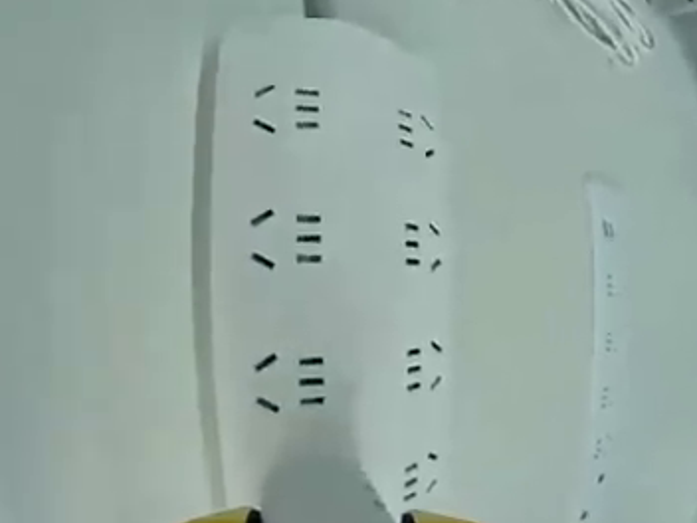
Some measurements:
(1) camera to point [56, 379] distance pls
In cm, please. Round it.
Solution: Around 11 centimeters.
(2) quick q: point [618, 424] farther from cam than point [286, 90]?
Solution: Yep.
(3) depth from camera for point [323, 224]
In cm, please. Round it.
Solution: About 13 centimeters.
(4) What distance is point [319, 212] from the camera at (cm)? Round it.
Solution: About 13 centimeters.
